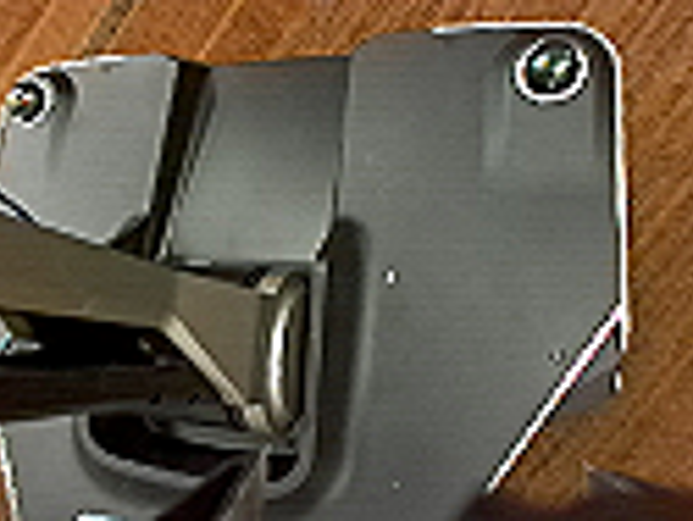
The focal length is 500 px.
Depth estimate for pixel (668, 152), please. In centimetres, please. ~62.4 centimetres
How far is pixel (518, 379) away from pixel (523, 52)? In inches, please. ~10.6 inches
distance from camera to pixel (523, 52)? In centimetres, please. ~41.9 centimetres
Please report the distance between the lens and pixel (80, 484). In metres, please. ~0.445 metres
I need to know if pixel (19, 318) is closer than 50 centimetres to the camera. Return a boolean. True
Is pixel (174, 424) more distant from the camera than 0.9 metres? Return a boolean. False
